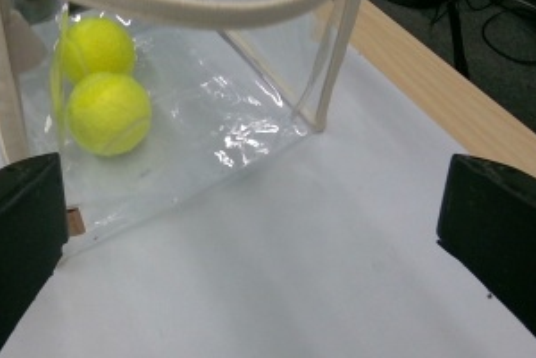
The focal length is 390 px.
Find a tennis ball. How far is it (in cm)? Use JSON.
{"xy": [108, 111], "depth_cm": 28.4}
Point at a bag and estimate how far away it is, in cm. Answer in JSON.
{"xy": [231, 4], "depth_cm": 12.2}
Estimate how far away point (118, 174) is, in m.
0.32
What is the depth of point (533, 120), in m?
1.20
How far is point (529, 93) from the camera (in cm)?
125.7
